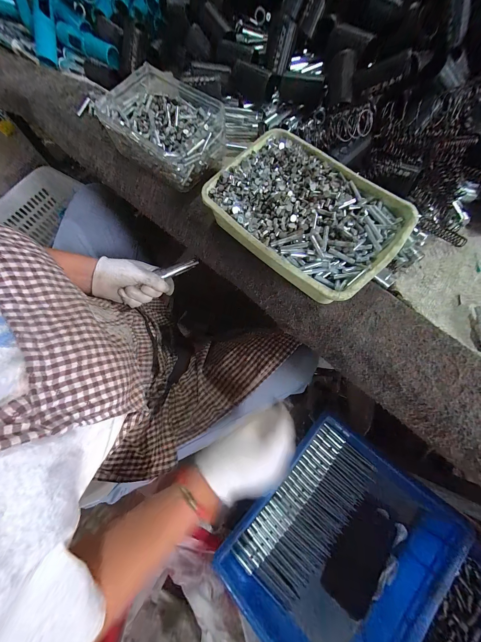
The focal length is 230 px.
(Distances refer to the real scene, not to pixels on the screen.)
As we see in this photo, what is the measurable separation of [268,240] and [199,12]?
0.45 m

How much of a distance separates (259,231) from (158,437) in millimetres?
323

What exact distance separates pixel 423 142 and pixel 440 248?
121mm

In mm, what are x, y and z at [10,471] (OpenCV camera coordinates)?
(-133, 87, 136)

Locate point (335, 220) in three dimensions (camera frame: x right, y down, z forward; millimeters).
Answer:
(96, -102, 237)

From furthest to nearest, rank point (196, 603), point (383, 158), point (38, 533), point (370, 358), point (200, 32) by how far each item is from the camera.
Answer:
point (196, 603) → point (200, 32) → point (383, 158) → point (370, 358) → point (38, 533)

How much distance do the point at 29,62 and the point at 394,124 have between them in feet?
2.02

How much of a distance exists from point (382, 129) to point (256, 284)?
225 mm

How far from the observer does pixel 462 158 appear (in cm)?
26.3

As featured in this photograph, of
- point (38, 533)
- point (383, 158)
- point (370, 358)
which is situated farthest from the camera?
point (383, 158)

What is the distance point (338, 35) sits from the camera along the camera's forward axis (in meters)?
0.28

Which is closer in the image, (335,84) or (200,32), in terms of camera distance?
(335,84)

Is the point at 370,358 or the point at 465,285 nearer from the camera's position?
the point at 370,358

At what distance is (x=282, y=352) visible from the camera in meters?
0.39

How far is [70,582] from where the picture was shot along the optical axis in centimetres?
16.1

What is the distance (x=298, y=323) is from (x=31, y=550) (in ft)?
0.86

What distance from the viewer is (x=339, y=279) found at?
0.23 meters

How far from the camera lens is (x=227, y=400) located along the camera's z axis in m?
0.38

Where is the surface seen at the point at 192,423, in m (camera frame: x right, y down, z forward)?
(-0.072, 0.155, 0.355)

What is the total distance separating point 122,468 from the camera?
0.33 m

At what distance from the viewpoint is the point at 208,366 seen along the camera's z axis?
0.41m

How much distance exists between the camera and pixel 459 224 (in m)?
0.28
